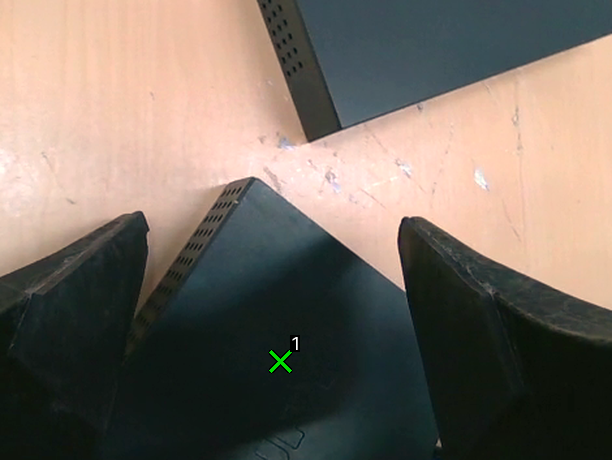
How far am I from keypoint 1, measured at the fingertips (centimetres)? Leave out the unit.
3.8
